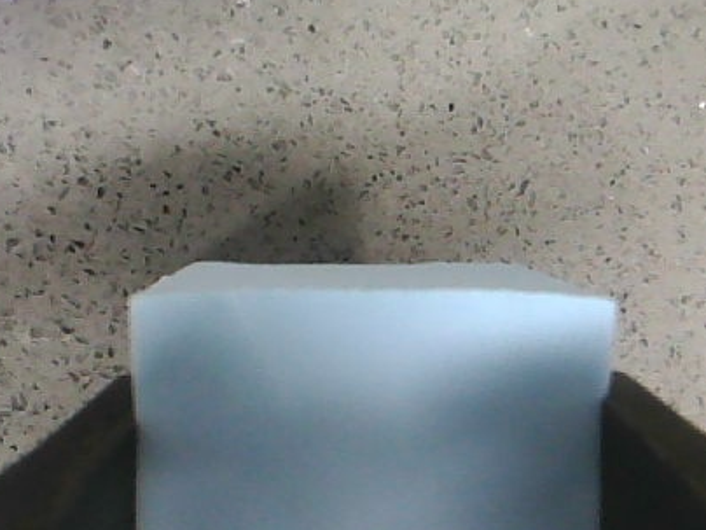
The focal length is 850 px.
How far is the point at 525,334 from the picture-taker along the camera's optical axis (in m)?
0.104

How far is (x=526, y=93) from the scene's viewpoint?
0.254m

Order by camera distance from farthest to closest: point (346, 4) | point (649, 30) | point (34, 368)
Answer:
1. point (649, 30)
2. point (346, 4)
3. point (34, 368)

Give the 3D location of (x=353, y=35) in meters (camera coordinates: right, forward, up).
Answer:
(0.000, 0.241, 0.065)

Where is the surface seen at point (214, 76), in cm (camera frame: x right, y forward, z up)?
(-3.7, 23.0, 5.1)

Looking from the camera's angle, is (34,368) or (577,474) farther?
(34,368)

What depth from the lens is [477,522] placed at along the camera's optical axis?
105 mm

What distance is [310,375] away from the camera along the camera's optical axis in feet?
0.336

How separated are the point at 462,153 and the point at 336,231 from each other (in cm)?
4.5

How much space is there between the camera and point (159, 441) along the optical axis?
0.335ft

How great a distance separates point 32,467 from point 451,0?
0.199 metres

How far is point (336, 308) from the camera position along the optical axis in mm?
102

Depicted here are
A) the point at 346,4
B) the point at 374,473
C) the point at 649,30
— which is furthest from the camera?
the point at 649,30

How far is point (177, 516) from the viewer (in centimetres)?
10.3

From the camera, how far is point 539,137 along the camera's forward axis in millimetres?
254

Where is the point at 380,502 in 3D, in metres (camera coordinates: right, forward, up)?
(0.003, 0.104, -0.028)

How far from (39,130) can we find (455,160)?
0.113 m

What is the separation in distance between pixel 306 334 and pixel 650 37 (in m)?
0.208

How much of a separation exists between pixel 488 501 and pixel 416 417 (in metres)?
0.014

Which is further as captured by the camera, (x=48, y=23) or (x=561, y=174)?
(x=561, y=174)

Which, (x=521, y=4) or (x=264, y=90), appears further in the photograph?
(x=521, y=4)

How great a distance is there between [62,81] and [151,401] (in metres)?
0.144

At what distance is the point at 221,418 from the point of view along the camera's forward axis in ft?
0.336
